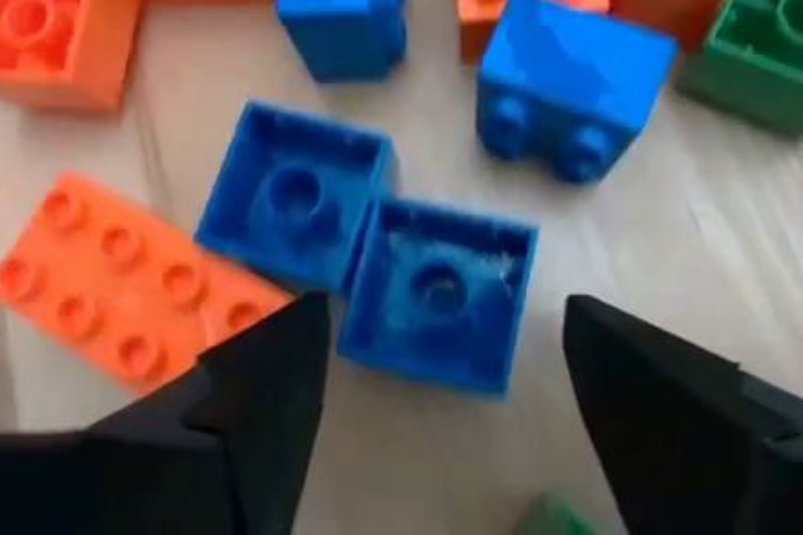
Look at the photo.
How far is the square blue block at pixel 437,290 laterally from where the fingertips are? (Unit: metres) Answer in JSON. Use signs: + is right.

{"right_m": -0.002}

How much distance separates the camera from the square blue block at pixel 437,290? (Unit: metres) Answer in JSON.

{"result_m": 0.116}

